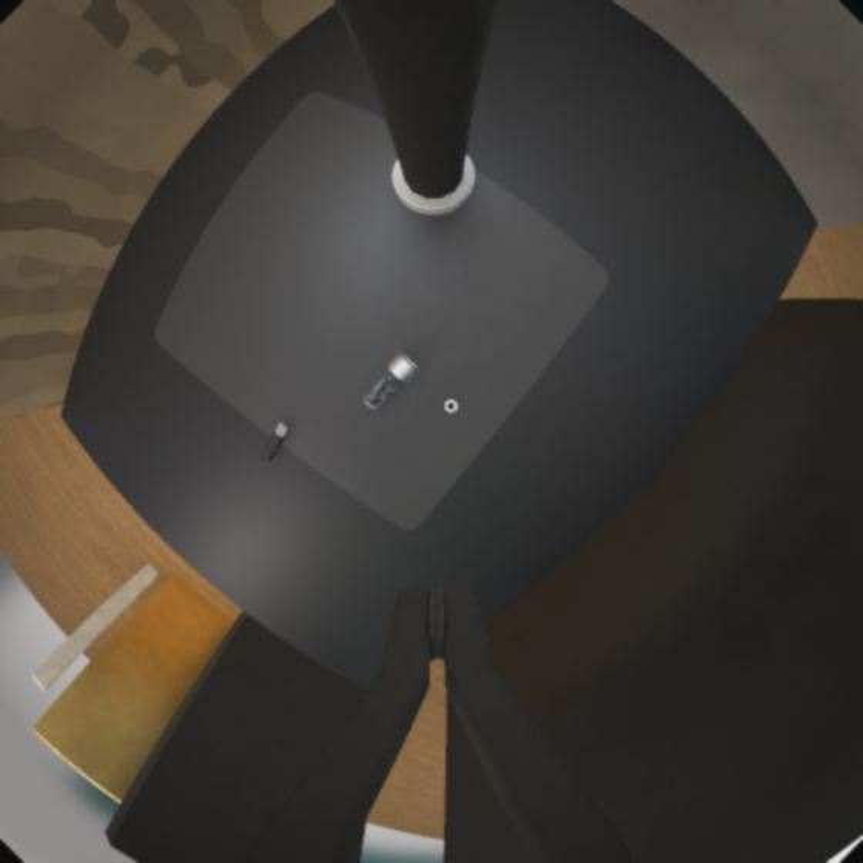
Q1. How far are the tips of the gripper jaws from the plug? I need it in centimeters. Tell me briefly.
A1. Looks like 37.0 centimetres.

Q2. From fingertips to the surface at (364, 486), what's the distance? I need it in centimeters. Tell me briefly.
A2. 34.9 centimetres from the fingertips.

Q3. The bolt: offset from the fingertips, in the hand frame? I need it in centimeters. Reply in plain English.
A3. 4.5 centimetres to the left, 0.9 centimetres up and 30.0 centimetres forward in the hand's frame.

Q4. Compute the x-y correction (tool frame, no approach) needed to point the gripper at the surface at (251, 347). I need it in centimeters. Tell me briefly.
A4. 22.2 centimetres to the left and 4.8 centimetres up, roughly.

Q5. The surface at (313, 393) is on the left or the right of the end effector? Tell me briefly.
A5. Left, as far as I can tell.

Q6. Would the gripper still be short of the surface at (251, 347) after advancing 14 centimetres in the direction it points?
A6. Yes

